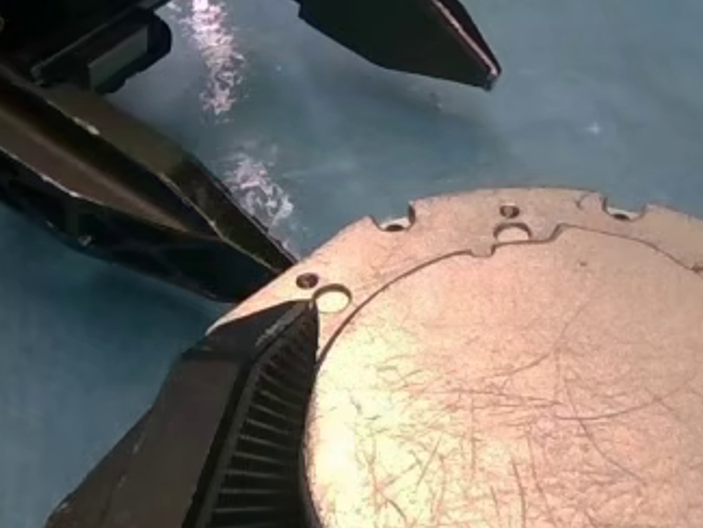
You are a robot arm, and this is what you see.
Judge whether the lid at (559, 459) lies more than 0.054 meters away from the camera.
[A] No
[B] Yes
B
